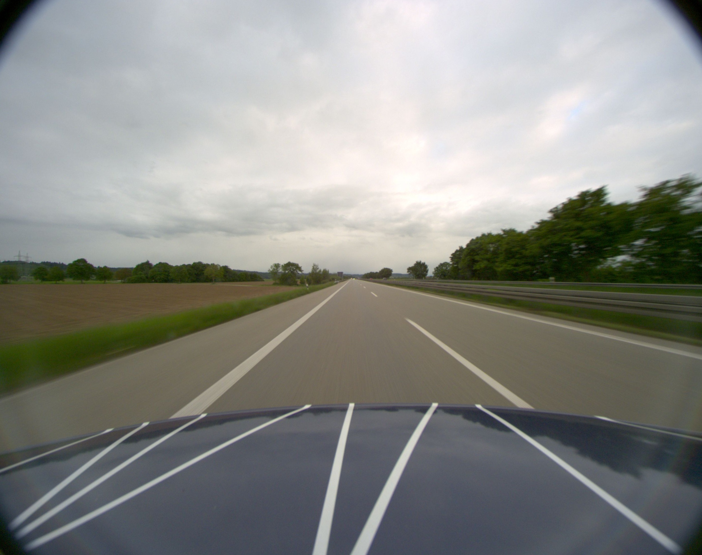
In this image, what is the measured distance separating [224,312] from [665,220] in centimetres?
3519

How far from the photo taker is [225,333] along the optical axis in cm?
802

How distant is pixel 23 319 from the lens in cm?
2313

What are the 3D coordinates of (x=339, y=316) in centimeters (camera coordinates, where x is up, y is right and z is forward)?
(-158, -56, 1084)

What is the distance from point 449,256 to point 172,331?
2658 inches

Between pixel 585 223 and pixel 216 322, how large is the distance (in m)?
38.4

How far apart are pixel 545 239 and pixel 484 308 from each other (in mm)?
28969

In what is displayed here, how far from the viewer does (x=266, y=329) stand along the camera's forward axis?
8.45 m

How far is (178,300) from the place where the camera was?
4106 centimetres

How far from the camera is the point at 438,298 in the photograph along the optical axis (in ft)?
55.8

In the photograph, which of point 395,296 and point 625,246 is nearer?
point 395,296

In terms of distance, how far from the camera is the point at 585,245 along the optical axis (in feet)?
109

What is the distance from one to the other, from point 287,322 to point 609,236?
125 feet

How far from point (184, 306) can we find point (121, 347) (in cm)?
3246

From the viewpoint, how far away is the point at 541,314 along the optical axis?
954cm

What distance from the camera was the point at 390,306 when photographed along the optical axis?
1372 cm

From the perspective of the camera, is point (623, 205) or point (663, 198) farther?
point (623, 205)

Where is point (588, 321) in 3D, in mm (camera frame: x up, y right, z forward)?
(-1321, 7631, 7980)

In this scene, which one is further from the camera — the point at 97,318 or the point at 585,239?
the point at 585,239

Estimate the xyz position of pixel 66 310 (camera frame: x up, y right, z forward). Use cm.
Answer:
(-356, -3389, 2923)

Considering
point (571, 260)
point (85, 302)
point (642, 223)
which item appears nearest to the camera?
point (642, 223)

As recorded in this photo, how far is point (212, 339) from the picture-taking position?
7270 mm

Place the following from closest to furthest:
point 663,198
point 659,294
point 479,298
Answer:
point 479,298, point 659,294, point 663,198
